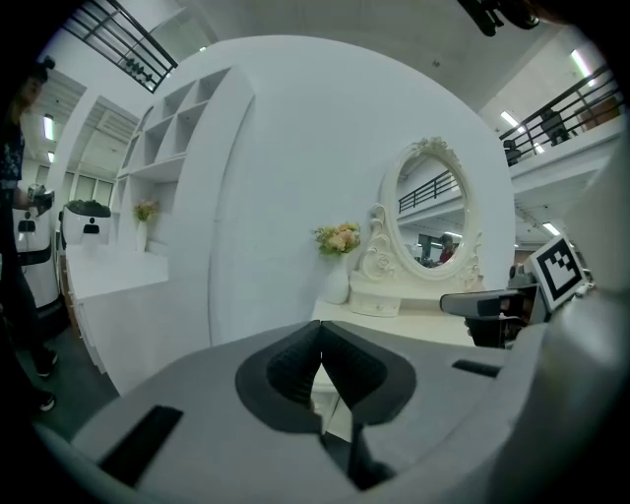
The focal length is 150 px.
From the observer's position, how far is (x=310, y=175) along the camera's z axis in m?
0.636

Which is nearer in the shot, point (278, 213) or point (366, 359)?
point (366, 359)

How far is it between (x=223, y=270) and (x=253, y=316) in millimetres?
276

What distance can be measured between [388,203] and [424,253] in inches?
11.95

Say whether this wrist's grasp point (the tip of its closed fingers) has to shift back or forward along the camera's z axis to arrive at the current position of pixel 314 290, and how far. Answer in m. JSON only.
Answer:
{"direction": "forward", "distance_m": 0.535}

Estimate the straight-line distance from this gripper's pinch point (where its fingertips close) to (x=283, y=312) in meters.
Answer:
0.622

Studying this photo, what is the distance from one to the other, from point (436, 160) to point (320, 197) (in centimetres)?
66.0

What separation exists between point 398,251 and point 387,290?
0.177 m

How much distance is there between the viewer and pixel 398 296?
450 mm

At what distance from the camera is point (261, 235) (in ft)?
2.159

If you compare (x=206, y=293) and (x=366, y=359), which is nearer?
(x=366, y=359)

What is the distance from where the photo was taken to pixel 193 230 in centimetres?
54.5

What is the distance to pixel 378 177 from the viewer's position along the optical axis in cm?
61.5

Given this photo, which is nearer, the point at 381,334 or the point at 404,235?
the point at 381,334

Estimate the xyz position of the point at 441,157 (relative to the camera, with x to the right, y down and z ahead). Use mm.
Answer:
(637, -478, 555)

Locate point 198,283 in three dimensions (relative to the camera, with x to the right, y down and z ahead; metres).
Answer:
(-0.584, 0.164, 0.608)

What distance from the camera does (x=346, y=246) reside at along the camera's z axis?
0.526 metres

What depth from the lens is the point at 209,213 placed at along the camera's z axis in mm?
620

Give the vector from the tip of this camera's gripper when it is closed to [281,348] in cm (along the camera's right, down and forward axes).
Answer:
(-2.6, -0.4, -4.5)

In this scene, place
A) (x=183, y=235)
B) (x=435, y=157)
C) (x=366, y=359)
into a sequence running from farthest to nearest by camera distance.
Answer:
(x=435, y=157) > (x=183, y=235) > (x=366, y=359)

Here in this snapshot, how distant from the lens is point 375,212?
0.583 m

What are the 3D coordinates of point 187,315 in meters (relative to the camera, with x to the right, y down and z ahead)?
(-0.614, 0.312, 0.537)

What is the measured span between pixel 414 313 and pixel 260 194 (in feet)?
2.809

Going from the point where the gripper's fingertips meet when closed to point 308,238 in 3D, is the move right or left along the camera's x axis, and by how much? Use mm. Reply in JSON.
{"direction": "left", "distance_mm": 46}

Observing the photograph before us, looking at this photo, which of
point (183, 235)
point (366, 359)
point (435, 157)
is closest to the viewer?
point (366, 359)

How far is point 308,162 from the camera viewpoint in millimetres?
635

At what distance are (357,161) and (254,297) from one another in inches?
31.81
